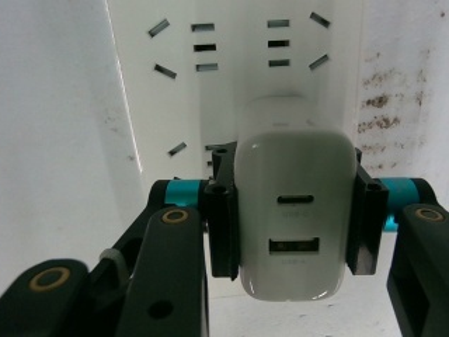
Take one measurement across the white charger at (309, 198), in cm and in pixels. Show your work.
Physical size ≈ 3.1 cm
Endpoints: (239, 198), (351, 198)
Size in the image = 351 − 239 = 112 px
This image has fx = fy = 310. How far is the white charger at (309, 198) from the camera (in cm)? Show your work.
Depth = focal length × physical size ÷ size in the image = 310 × 3.1 ÷ 112 = 8.6 cm
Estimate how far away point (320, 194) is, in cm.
8.3
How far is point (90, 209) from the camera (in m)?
0.153
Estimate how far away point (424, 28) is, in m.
0.134
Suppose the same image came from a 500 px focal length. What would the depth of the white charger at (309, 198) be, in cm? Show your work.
Depth = focal length × physical size ÷ size in the image = 500 × 3.1 ÷ 112 = 13.8 cm
